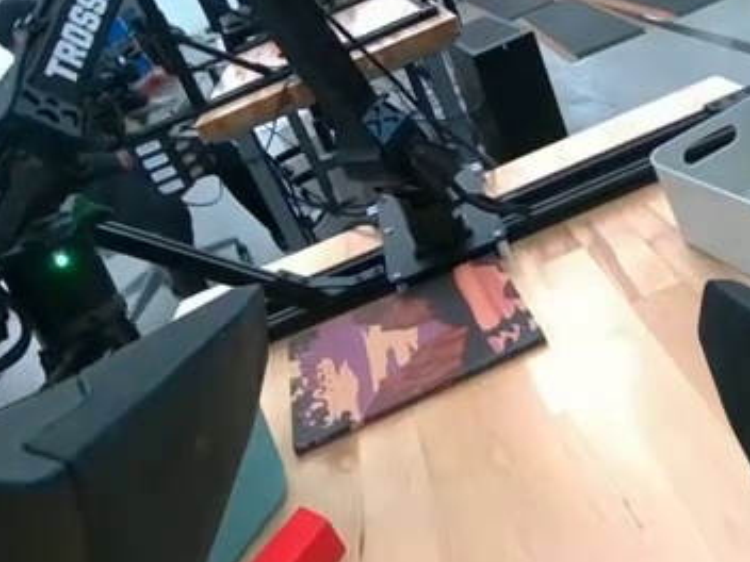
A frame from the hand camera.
> I want to know how far the teal bin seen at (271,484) is from the camera.
49.5 cm
> how far to strafe and how far to raise or lower to aim at the teal bin
left by 12.7 cm / down by 31.8 cm
